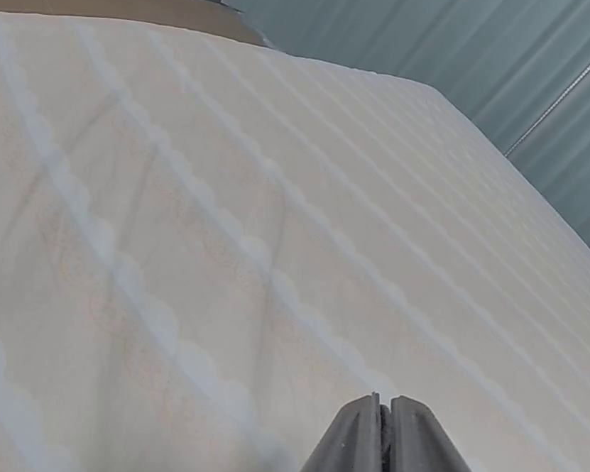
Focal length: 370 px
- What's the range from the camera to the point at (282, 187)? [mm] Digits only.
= 294
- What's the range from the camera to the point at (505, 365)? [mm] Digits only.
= 279
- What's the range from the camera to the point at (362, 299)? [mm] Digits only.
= 254
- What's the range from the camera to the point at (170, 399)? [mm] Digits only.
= 154
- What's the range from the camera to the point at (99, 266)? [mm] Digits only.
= 178
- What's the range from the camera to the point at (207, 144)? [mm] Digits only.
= 283
